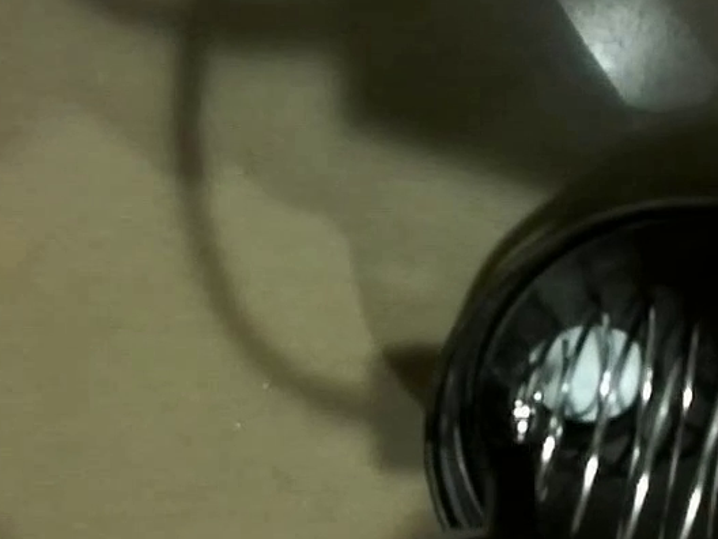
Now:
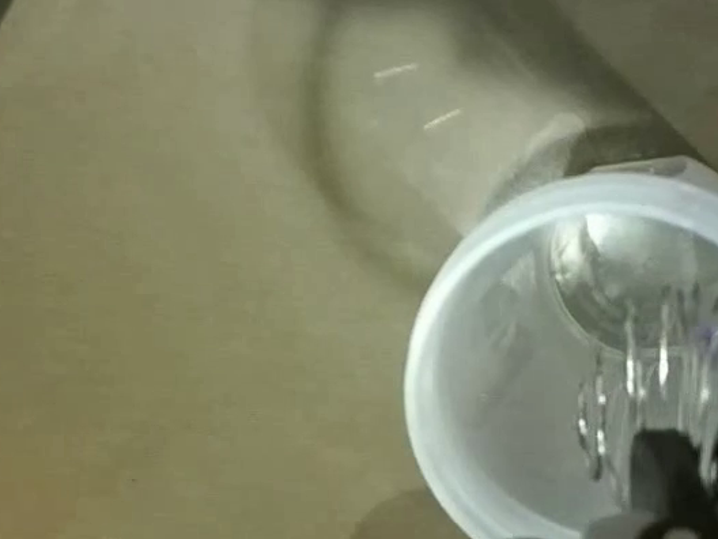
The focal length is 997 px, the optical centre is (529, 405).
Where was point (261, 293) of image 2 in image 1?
out of view
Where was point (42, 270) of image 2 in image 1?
out of view
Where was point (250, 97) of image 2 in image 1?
out of view
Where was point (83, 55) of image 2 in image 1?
out of view
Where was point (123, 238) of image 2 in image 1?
out of view
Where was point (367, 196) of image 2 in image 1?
out of view
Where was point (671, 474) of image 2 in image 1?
on the gripper
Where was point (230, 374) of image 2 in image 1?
out of view
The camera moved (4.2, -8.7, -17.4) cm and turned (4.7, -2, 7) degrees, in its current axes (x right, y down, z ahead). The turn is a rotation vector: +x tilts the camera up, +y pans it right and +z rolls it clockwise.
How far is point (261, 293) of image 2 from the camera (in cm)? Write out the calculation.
In image 1: out of view, so can't triangulate
Depth ≈ 35.7 cm
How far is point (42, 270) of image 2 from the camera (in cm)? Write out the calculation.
In image 1: out of view, so can't triangulate
Depth ≈ 36.9 cm
